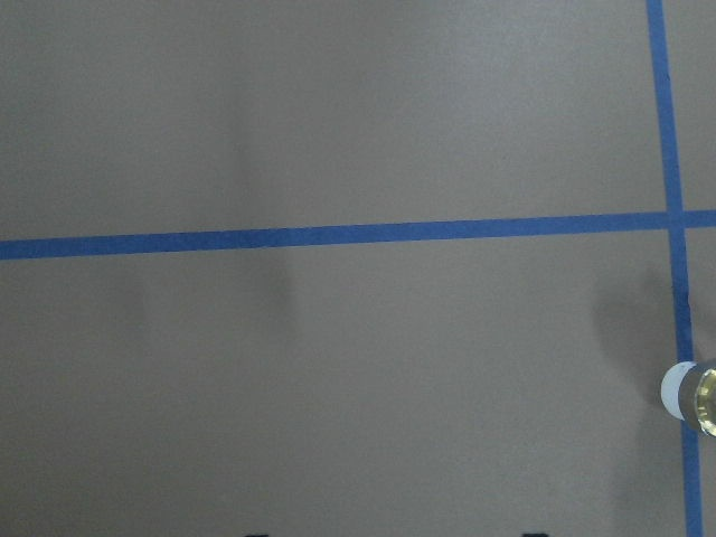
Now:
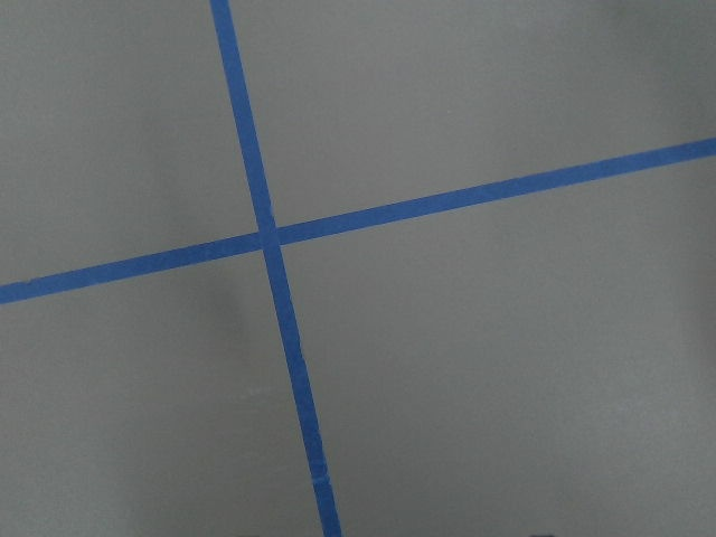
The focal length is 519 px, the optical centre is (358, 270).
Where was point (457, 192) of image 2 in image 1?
[160, 236]
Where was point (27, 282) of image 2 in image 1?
out of view
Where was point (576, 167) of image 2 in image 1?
[292, 229]
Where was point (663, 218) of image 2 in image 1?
[377, 297]
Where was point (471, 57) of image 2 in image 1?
[199, 99]
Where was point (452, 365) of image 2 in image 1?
[124, 417]
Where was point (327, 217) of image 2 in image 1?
[16, 240]
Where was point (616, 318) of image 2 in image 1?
[311, 394]
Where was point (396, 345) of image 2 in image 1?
[67, 387]
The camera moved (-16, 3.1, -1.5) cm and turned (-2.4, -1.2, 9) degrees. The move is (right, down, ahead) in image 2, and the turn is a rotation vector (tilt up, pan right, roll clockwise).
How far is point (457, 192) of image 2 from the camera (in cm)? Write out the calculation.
Match in image 1: (160, 236)
Lens distortion: small
With the camera's turn undone = (160, 236) rotated by (2.4, 1.2, -9) degrees = (167, 245)
Parallax in x = 167 - 457 = -290 px
Pixels from centre = 167 - 358 = -191 px
Depth = (focal length × move right - pixels from centre × move ahead) / parallax = (519 × (-16) - (-191) × (-1.5)) / (-290) = (-8304 - 286.5) / (-290) = -8590.5 / (-290) = 29.6 cm
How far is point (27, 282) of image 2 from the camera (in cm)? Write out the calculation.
Match in image 1: out of view, so can't triangulate
Depth by eye ≈ 28.9 cm
